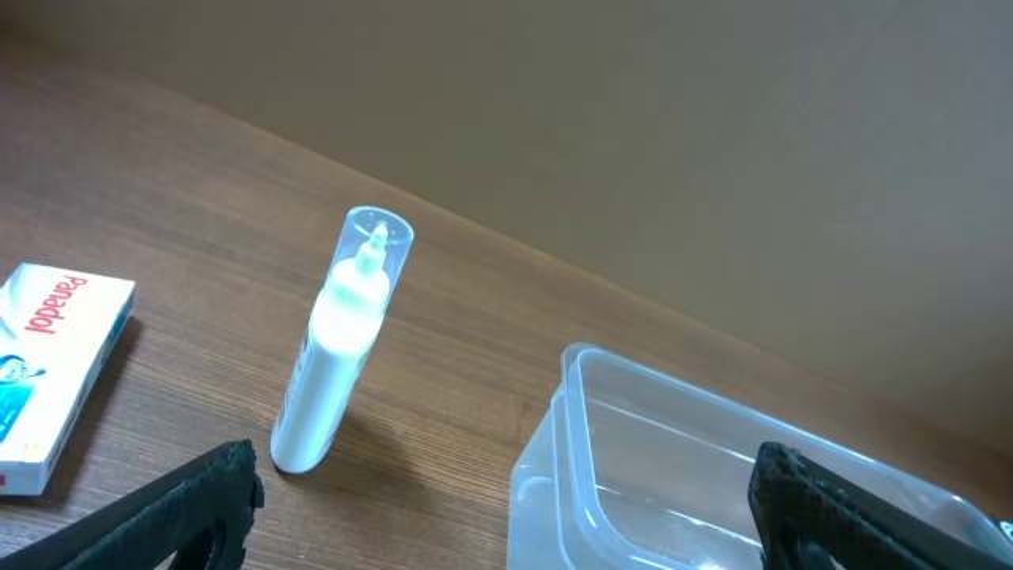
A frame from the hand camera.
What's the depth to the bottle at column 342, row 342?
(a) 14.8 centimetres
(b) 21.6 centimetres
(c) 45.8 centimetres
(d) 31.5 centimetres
b

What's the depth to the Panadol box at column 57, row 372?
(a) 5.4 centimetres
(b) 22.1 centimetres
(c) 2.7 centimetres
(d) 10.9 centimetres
b

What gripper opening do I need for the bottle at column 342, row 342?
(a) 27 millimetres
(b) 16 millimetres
a

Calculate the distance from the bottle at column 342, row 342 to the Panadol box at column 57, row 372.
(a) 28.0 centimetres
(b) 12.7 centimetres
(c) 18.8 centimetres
b

